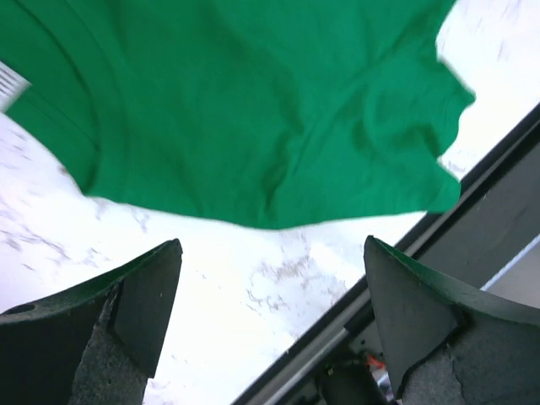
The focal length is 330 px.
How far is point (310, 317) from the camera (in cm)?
35.8
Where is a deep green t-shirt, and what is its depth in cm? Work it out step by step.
Location: (271, 114)
Edges: (8, 114), (459, 114)
Size in the image = 459 − 8 = 451 px
Physical size ≈ 34.8 cm
Depth = focal length × physical size / size in the image = 330 × 34.8 / 451 = 25.5 cm
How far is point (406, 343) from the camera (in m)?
0.101
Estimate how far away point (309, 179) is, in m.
0.284
